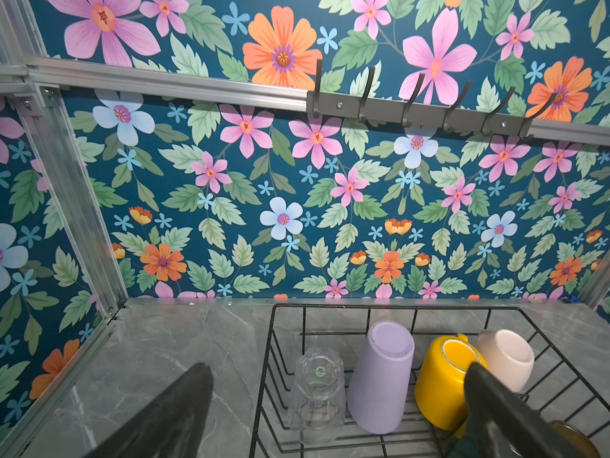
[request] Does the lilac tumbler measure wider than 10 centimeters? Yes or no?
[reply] No.
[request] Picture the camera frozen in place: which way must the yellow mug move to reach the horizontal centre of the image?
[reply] left
